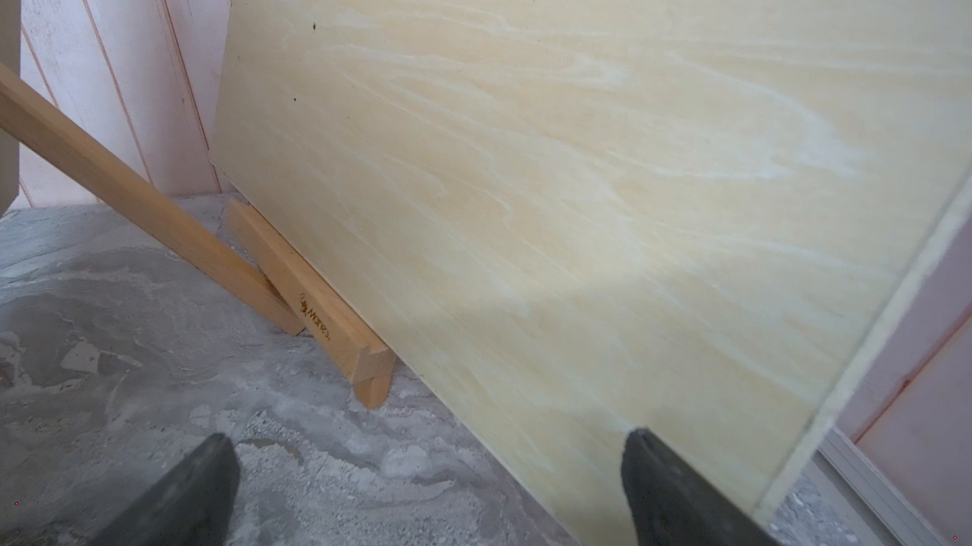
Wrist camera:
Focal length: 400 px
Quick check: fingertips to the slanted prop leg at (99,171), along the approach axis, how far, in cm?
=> 12 centimeters
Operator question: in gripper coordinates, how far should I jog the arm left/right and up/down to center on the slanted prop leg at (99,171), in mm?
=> 163 millimeters left; 23 millimeters up
